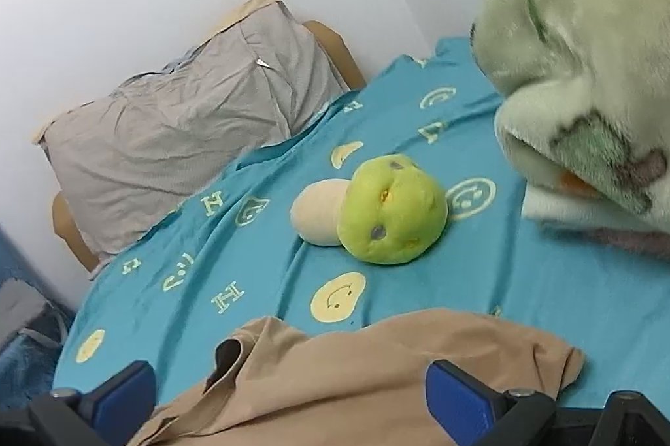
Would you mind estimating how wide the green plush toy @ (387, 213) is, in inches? about 4.0 inches
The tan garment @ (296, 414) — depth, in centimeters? about 36.9 centimeters
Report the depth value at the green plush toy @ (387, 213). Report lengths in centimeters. about 46.4 centimeters
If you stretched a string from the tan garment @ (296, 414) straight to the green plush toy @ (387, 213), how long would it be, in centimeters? about 21.0 centimeters
